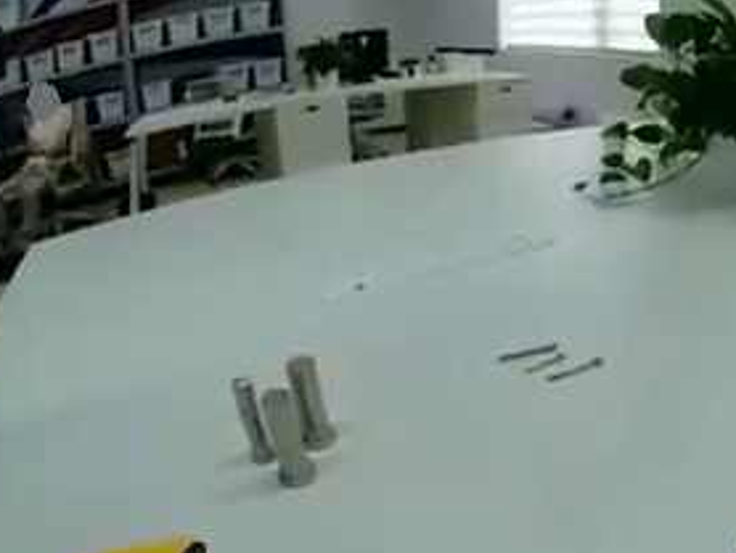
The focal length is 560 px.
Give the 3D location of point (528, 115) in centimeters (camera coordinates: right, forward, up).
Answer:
(98.2, 333.0, 103.1)

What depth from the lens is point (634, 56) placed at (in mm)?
2850

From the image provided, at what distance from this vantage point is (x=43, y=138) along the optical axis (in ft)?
12.395

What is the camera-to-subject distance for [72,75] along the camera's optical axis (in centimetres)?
433.6

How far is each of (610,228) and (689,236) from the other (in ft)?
0.361

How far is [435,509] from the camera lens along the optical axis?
310 mm

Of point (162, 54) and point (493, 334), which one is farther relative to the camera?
point (162, 54)

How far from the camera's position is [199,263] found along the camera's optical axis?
29.07 inches

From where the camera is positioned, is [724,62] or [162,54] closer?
[724,62]

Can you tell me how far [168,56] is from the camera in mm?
4584

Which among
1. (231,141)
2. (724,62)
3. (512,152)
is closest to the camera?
(724,62)

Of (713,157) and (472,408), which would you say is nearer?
(472,408)

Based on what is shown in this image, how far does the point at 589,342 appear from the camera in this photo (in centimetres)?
45.2

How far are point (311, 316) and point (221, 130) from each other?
4293 mm

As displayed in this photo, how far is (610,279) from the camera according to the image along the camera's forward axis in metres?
0.558

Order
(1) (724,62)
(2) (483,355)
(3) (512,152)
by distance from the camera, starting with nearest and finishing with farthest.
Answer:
1. (2) (483,355)
2. (1) (724,62)
3. (3) (512,152)

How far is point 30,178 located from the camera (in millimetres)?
3507

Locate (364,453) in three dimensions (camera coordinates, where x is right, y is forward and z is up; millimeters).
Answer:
(-5, 366, -119)

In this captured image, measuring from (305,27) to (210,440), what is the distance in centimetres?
522.3

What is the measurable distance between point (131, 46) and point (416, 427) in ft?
16.684

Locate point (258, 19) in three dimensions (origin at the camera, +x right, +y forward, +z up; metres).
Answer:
(-1.084, 4.738, 2.350)

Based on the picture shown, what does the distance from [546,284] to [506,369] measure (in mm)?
166

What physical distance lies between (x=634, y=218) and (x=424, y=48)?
500.6 centimetres
